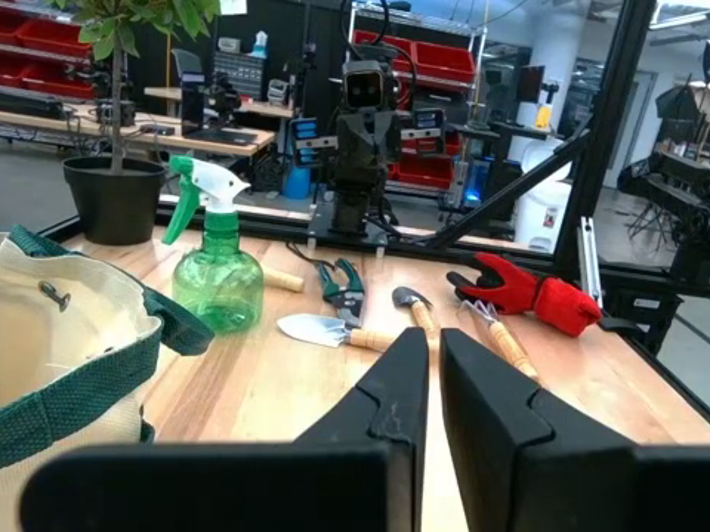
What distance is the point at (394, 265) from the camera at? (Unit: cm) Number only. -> 72.6
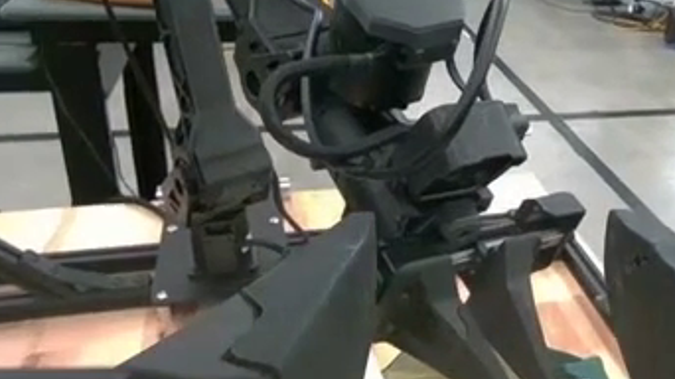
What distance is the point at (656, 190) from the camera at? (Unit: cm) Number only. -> 246.1
